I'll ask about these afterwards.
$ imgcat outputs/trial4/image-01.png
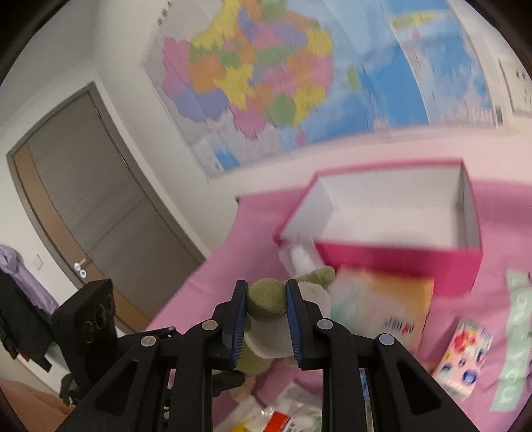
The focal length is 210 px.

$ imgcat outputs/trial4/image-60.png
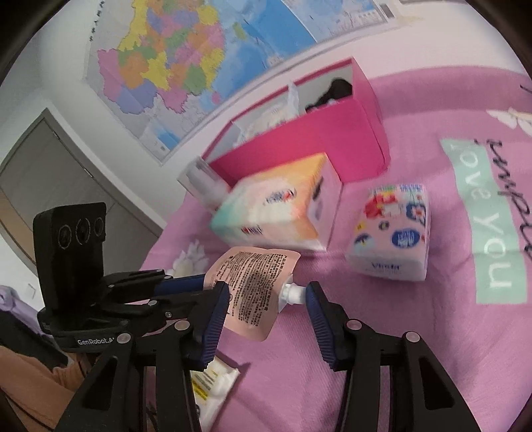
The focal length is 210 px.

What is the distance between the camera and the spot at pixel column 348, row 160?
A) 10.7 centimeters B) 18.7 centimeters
B
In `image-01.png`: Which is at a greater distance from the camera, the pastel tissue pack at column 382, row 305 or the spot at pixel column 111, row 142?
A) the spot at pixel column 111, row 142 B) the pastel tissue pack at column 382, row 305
A
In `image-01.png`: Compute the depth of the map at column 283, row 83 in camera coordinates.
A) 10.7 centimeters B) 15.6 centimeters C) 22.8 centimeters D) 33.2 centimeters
D
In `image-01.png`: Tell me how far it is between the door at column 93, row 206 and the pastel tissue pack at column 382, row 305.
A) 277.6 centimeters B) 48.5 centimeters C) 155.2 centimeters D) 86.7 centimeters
C
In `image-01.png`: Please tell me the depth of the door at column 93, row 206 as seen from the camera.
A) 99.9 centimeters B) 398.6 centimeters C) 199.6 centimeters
A
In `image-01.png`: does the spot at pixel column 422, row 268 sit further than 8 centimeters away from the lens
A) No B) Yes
B
